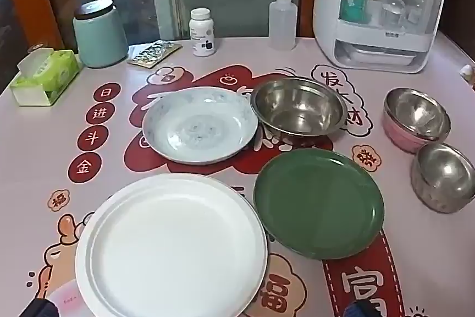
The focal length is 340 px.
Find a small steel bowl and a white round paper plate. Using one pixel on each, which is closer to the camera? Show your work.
Small steel bowl: pixel (296, 107), depth: about 52.9 cm
White round paper plate: pixel (170, 261), depth: about 40.0 cm
Compare the depths: 40.0 < 52.9
Answer: white round paper plate
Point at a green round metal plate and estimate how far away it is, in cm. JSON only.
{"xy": [316, 202], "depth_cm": 42.5}
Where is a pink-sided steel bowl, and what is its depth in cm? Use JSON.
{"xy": [414, 120], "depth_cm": 46.7}
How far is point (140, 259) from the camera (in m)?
0.40
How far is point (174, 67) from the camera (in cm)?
65.8
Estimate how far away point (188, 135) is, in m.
0.52
